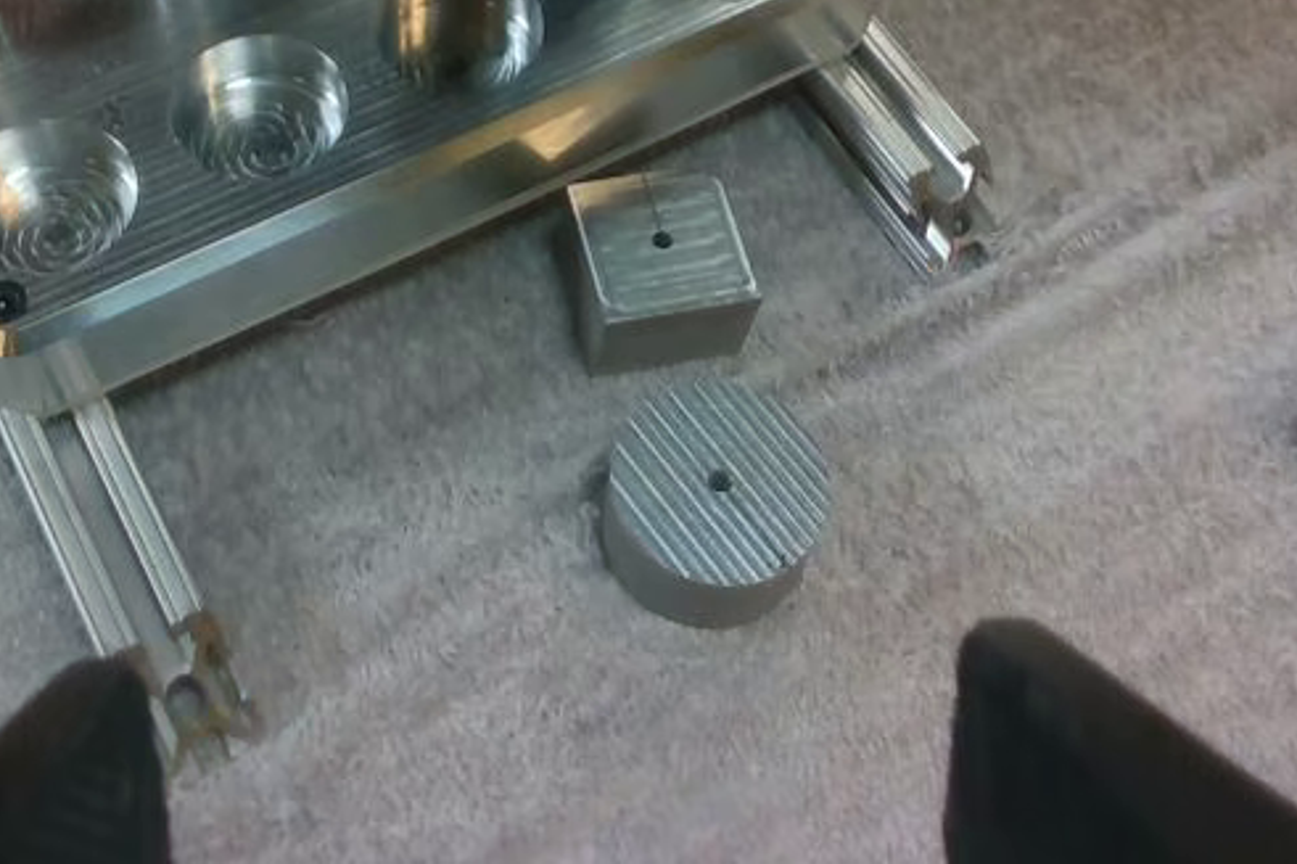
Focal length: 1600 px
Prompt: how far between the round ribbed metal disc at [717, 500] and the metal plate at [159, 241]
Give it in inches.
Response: 5 inches.

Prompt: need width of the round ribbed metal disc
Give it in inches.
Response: 2 inches.

